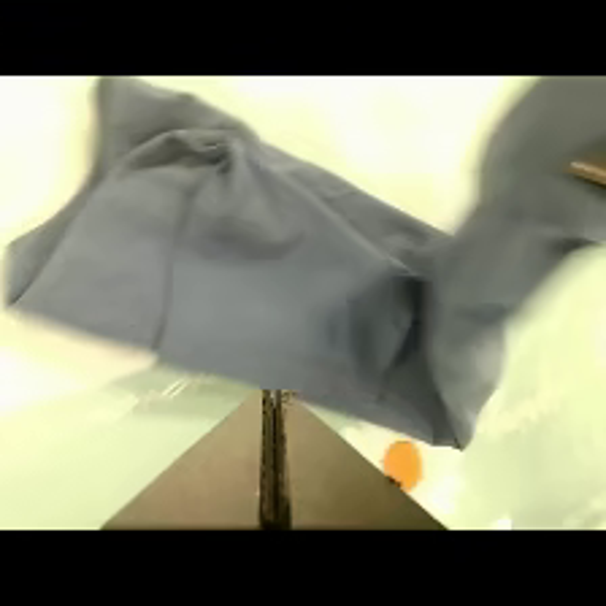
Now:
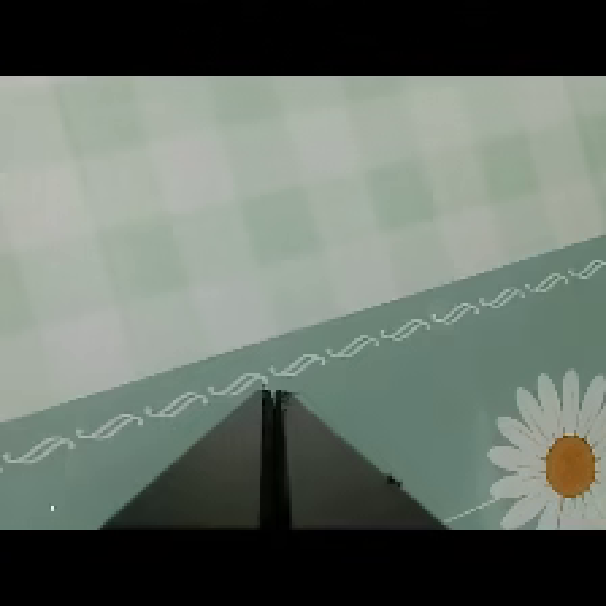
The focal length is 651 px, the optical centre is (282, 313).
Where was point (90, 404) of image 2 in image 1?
out of view
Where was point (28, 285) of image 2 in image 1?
out of view
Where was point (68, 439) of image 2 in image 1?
out of view
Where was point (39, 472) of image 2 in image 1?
out of view
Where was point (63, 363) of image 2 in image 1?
out of view
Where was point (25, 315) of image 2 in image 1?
out of view
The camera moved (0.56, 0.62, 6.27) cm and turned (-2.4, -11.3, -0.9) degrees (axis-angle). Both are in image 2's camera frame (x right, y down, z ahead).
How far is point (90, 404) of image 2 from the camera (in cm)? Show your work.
Same point in image 1: out of view, so can't triangulate
Depth ≈ 32.9 cm
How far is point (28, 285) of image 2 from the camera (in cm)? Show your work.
Same point in image 1: out of view, so can't triangulate
Depth ≈ 32.5 cm
